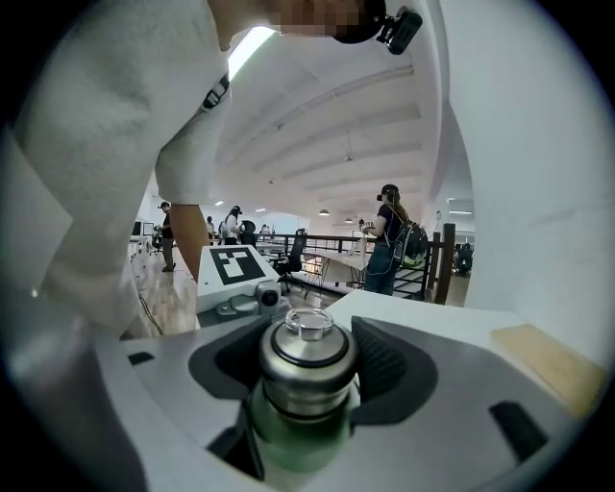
<question>Which is farther from the spot the photo was taken from, pixel <364, 366> or pixel <254, 282>?</question>
<answer>pixel <254, 282></answer>
<question>Please tell me the depth of pixel <293, 368> as seen from the camera.</question>
<answer>6.4 cm</answer>
<question>Find the distance between pixel <268, 281> and the camera.</question>
<answer>15.4 cm</answer>
<question>Depth of pixel <307, 341> from the viewer?</question>
<answer>7.7 cm</answer>
<question>How far apart are pixel <373, 347> and pixel <324, 357> in real space, point to point?</question>
<answer>3.0 cm</answer>
<question>Looking at this photo, what's the depth of pixel <373, 347>?</question>
<answer>7.3 cm</answer>
<question>I'd like to know the distance between pixel <364, 366> and pixel <307, 341>.</question>
<answer>4.4 cm</answer>
